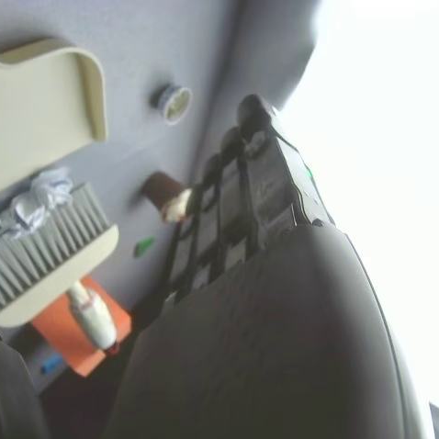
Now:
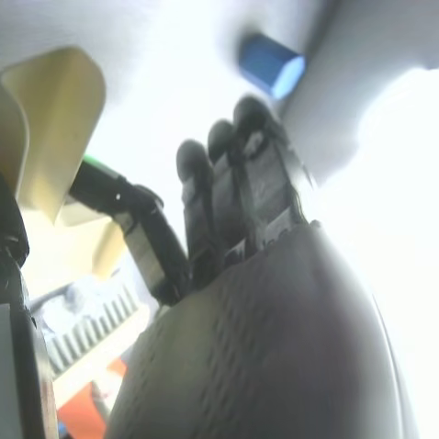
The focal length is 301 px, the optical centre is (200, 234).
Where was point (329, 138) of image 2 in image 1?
[282, 47]
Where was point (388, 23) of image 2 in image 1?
out of view
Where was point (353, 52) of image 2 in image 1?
out of view
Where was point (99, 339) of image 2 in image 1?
[71, 253]
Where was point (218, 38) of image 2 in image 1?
out of view
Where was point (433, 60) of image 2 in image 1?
out of view
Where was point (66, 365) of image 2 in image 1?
[42, 274]
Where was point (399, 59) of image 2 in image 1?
out of view
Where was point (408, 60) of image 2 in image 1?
out of view
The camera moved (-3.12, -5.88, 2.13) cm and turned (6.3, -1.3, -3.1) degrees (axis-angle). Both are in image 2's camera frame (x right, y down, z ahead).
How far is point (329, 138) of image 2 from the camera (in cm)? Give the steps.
Same point in image 1: (282, 47)
Lens distortion: small
With the camera's turn undone = (282, 47) rotated by (-6.3, 1.3, 3.1) degrees = (293, 94)
Parallax in y = 94 - 138 = -44 px
Pixels from centre = 94 - 234 = -140 px
Depth = (focal length · move down - pixels from centre · move ahead) / parallax = (301 · (-5.88) - (-140) · 2.13) / (-44) = (-1769.88 - (-298.2)) / (-44) = -1471.68 / (-44) = 33.4 cm
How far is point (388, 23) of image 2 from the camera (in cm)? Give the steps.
Same point in image 1: out of view, so can't triangulate
Depth ≈ 24.1 cm
